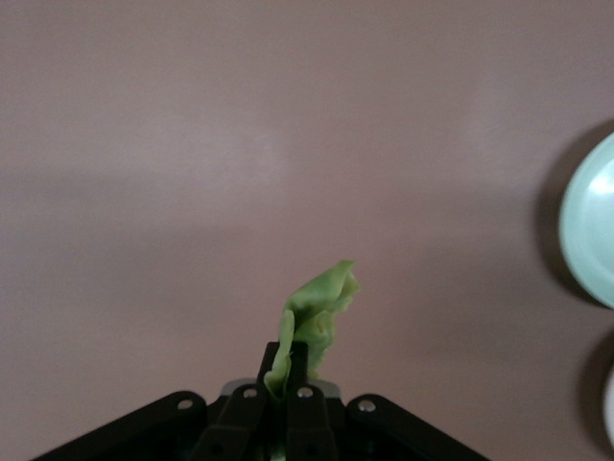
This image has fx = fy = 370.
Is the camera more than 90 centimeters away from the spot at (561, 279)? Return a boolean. false
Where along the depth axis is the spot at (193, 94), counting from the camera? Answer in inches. Close to 15.8 inches.
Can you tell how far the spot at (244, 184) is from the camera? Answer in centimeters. Its depth is about 41.0 centimeters.
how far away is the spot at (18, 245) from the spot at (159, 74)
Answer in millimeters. I'd say 272 millimeters.
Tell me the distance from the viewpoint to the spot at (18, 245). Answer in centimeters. I'd estimate 45.0 centimeters.
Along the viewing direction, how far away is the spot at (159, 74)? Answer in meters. I'd estimate 0.402 meters.
